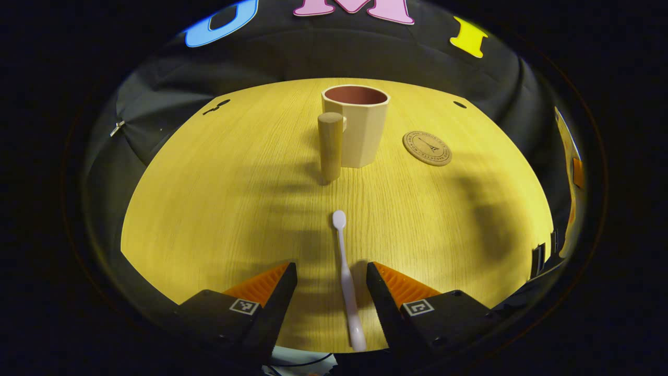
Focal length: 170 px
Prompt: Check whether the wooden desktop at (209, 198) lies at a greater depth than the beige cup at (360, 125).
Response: Yes

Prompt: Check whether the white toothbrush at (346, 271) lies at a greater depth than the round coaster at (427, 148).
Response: No

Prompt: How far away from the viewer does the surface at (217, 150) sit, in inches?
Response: 10.0

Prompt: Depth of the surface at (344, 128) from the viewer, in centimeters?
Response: 15.5

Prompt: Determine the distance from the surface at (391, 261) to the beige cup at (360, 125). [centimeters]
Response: 15.8

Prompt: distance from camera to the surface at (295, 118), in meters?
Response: 0.292

